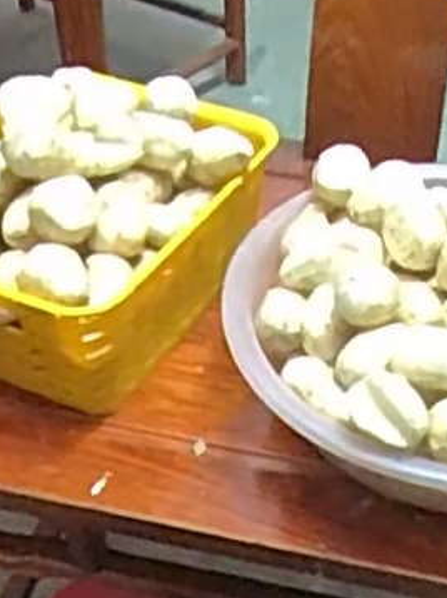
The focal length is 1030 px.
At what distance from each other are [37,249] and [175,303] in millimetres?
106

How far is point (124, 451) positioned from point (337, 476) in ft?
0.449

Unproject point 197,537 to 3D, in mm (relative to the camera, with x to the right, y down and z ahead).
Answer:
(-16, 143, 617)

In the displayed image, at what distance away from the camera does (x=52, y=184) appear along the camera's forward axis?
2.152 feet

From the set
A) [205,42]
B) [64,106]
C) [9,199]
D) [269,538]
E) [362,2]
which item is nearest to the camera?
[269,538]

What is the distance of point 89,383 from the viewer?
66.9cm

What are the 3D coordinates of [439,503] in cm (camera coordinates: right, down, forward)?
(12.6, 11.9, 59.1)

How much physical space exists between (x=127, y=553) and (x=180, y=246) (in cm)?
21.3

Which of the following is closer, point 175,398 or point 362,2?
point 175,398

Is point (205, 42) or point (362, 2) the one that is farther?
point (205, 42)

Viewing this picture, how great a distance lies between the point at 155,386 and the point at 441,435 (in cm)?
24.2

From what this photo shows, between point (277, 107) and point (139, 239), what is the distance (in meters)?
1.132

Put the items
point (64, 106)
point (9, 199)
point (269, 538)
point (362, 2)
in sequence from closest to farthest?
point (269, 538)
point (9, 199)
point (64, 106)
point (362, 2)

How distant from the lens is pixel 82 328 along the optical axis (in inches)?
24.85

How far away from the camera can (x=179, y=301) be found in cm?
71.2

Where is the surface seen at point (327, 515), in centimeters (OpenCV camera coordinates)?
(6.4, 13.4, 63.2)

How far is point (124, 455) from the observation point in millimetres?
657

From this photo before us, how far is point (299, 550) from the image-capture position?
61.2 cm

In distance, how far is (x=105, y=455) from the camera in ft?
2.167

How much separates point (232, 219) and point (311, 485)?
0.203 m

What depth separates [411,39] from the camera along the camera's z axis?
34.82 inches

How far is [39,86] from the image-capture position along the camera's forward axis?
0.778 meters

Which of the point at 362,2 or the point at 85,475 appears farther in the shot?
the point at 362,2
